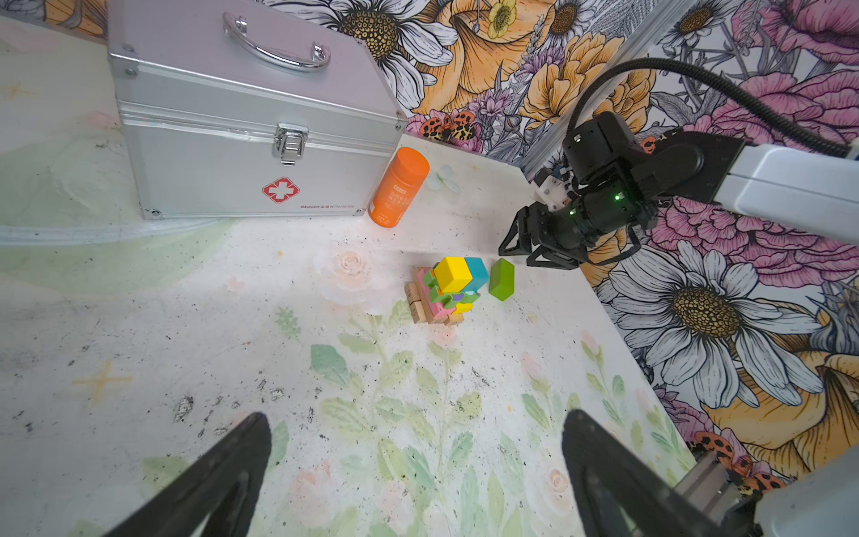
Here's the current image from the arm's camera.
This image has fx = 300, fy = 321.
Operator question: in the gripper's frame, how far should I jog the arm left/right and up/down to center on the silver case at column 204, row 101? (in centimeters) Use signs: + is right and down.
[-17.2, -8.4]
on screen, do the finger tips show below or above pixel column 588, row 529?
above
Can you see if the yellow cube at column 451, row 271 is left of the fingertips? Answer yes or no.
no
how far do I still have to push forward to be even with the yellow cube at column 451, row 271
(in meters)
0.248
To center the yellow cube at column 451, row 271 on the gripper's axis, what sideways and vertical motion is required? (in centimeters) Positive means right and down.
[4.2, 8.3]
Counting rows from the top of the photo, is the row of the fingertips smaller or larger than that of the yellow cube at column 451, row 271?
larger
